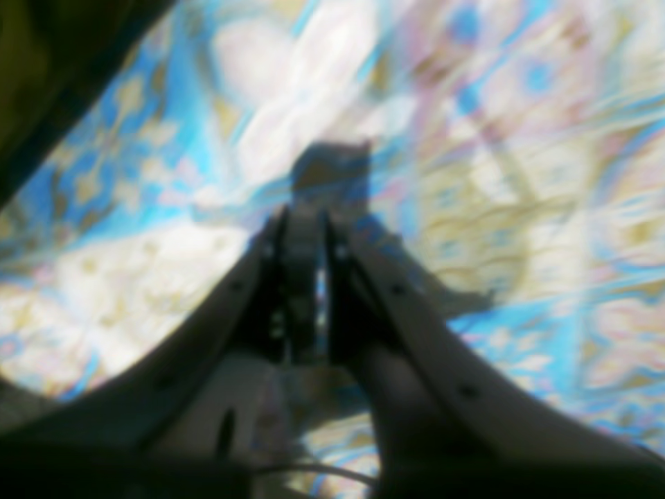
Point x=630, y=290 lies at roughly 9.0 inches from the camera.
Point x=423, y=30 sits 6.4 inches from the camera.
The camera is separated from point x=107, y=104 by 6.1 inches.
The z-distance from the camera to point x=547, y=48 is 6.8 inches.
